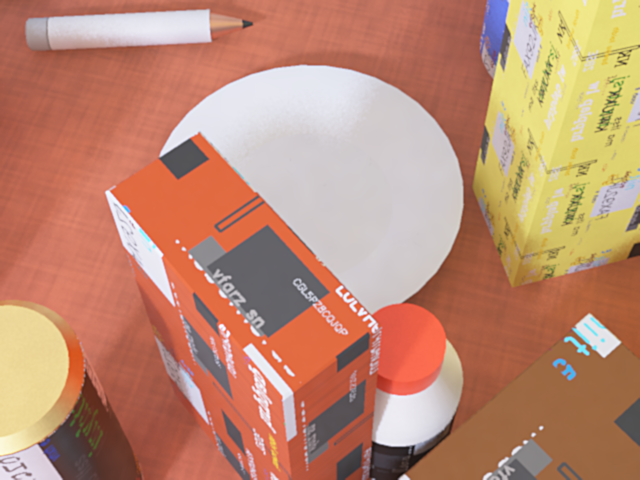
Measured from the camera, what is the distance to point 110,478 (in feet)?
1.32

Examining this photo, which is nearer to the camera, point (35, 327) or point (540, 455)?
point (35, 327)

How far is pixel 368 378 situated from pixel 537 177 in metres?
0.14

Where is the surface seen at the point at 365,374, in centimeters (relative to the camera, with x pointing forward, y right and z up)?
(33.6, 1.4, -4.1)

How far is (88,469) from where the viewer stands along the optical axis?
1.240ft

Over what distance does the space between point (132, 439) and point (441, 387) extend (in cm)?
15.0

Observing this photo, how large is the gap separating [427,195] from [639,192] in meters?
0.10

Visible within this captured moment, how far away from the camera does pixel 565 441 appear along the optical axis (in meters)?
0.39

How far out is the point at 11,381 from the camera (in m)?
0.34

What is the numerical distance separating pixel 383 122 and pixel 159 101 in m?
0.12

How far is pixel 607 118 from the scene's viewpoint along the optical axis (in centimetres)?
39.8

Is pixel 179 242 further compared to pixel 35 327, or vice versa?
pixel 35 327

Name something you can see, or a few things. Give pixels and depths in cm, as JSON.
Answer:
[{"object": "bottle", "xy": [412, 390], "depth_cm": 38.4}]

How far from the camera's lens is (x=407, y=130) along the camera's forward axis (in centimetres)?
53.4

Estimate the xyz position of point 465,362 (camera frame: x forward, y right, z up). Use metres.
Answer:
(0.488, 0.064, -0.054)

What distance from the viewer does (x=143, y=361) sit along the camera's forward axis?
49.0 cm

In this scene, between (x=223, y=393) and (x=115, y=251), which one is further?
(x=115, y=251)

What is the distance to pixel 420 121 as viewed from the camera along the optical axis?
53.3cm
